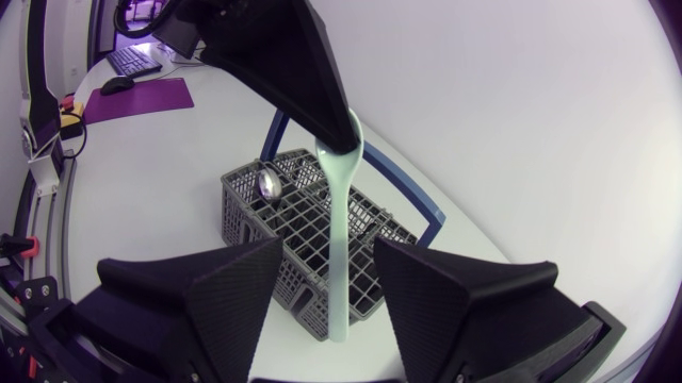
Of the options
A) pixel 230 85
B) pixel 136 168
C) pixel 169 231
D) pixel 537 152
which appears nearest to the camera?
pixel 169 231

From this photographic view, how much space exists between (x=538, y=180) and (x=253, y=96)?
88.7 cm

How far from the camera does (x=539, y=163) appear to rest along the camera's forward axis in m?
0.456

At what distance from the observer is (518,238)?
52.6cm

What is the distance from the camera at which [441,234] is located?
0.521m

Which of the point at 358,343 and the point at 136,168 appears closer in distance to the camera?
the point at 358,343

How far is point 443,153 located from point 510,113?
244 millimetres

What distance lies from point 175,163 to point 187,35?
62.3 cm

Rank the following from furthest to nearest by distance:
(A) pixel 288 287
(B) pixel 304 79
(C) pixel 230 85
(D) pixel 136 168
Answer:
(C) pixel 230 85
(D) pixel 136 168
(A) pixel 288 287
(B) pixel 304 79

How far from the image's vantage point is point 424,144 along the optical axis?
715mm

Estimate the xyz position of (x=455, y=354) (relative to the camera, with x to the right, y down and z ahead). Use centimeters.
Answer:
(3.3, 4.7, 4.6)

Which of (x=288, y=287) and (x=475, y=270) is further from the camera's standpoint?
(x=288, y=287)

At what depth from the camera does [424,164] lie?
728mm

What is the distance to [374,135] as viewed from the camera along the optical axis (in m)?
0.808

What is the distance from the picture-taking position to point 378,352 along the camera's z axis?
268mm

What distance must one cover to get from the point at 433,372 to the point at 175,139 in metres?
0.561

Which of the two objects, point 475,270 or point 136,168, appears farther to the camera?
point 136,168

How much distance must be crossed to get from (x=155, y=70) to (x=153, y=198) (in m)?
0.636

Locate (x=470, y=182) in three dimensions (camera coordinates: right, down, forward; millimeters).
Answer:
(404, 10, 623)

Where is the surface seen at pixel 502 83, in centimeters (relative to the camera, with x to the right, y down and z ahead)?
(45.4, -25.4, 48.9)

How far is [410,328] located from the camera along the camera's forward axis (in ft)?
0.236

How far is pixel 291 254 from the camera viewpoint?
8.53 inches

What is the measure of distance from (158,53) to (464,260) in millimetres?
1285
